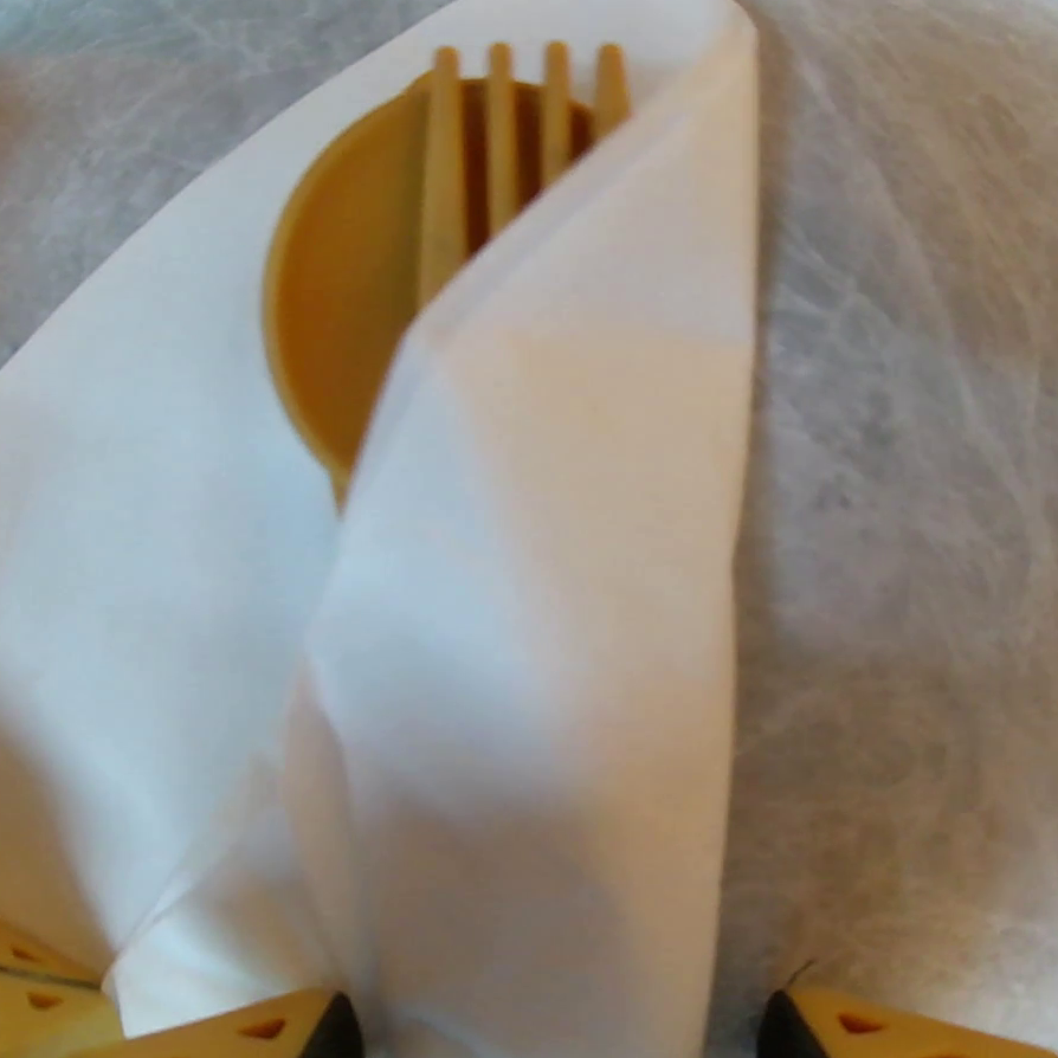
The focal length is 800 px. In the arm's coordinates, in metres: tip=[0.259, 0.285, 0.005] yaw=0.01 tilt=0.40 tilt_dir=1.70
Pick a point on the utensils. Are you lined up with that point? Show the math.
Utensils: pixel (367, 271)
Spot straight below the gripper: (558, 1007)
Error right in the picture ≈ -0.019 m
Error up in the picture ≈ 0.086 m
Picture right, in the arm's axes = (cos(yaw), sin(yaw)) = (cos(0.01), sin(0.01)) = (1.000, 0.010)
Picture up, in the arm's axes = (-sin(yaw), cos(yaw)) = (-0.010, 1.000)
Move = error right × picture right + error up × picture up = -0.019 × (1.000, 0.010) + 0.086 × (-0.010, 1.000) = (-0.020, 0.086) m
Goal = tip + move = (0.259, 0.285) + (-0.020, 0.086) = (0.239, 0.371) m
Distance to move = √((-0.020)² + 0.086²) = 0.088 m
Lined up (within 0.02 m)? 0.088 ≥ 0.02, so no
